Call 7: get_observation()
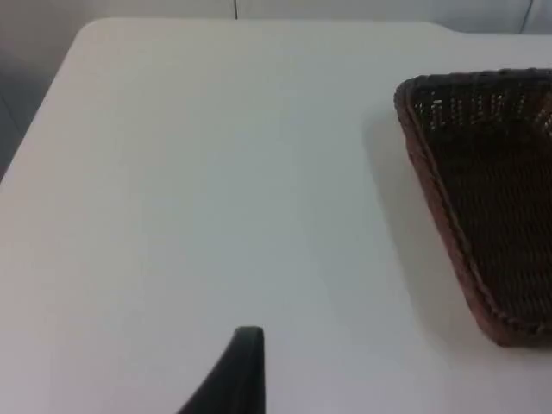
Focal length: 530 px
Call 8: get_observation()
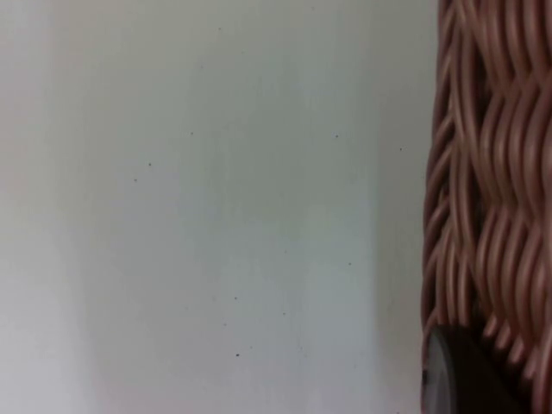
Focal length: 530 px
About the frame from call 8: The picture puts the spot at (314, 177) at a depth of 243 mm.
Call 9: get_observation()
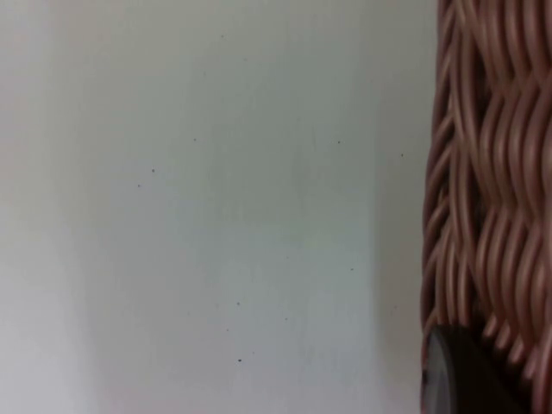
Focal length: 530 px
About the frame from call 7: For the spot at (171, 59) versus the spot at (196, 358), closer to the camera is the spot at (196, 358).
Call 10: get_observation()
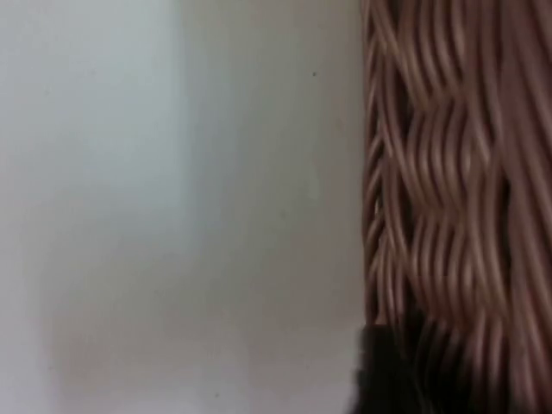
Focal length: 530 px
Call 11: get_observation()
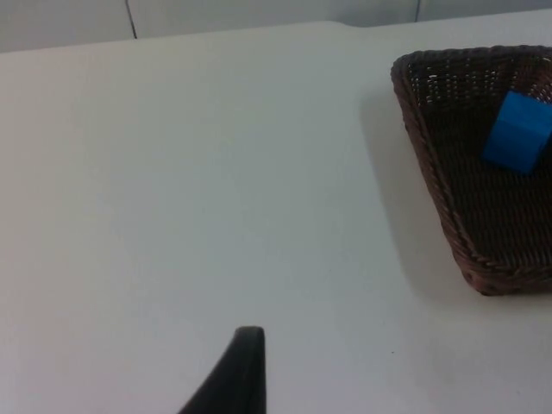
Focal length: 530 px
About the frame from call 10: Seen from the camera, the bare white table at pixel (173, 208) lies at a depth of 122 mm.
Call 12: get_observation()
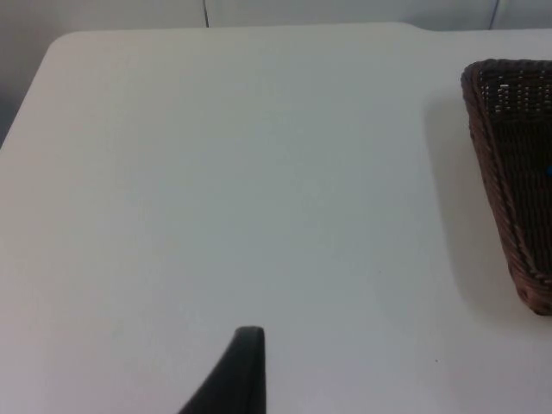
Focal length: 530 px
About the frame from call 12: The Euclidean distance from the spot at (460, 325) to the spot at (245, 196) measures 235 mm.
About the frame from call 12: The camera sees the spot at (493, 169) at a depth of 457 mm.
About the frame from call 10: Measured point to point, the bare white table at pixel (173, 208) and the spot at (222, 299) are 26 mm apart.
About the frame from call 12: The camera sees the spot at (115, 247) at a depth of 497 mm.
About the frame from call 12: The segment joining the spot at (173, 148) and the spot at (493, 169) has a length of 327 mm.
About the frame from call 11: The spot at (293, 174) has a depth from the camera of 554 mm.
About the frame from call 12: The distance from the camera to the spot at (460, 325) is 438 mm.
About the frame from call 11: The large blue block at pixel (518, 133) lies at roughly 497 mm from the camera.
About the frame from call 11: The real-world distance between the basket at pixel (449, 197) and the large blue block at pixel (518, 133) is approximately 119 mm.
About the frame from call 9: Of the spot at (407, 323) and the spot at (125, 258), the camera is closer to the spot at (125, 258).
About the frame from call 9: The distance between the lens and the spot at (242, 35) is 225 mm.
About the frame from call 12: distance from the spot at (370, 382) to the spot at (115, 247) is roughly 260 mm
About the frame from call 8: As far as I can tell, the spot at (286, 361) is 247 mm from the camera.
